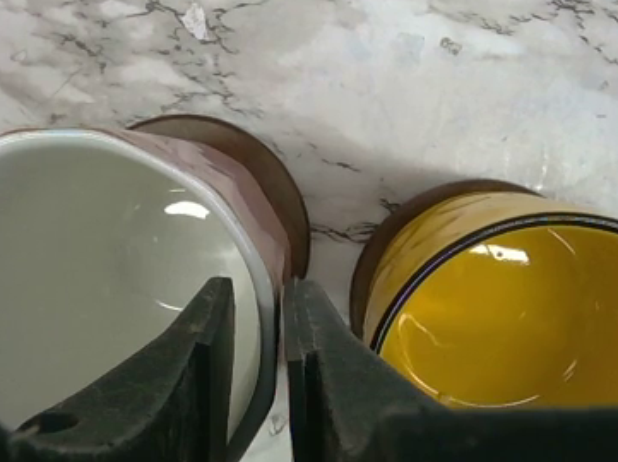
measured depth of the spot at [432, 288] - 0.235 m
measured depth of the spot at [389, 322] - 0.157 m
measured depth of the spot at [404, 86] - 0.238 m
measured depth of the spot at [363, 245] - 0.247 m
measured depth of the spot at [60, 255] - 0.175 m
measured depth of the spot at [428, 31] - 0.235 m
